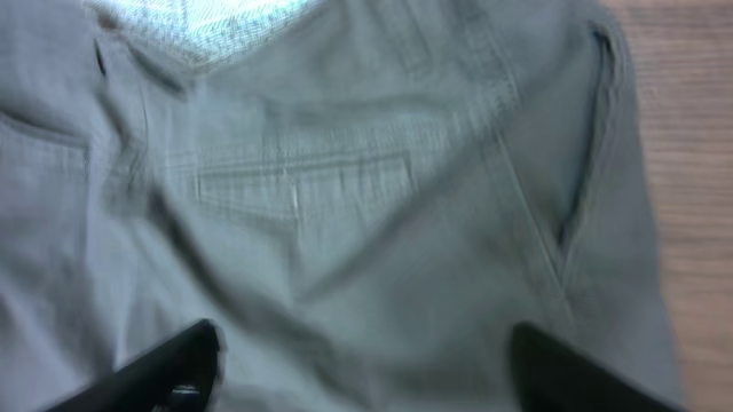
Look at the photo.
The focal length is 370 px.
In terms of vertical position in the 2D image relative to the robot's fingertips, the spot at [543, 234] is further up.
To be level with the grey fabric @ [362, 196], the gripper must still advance 119 millimetres.
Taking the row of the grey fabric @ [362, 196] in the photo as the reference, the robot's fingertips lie below it.
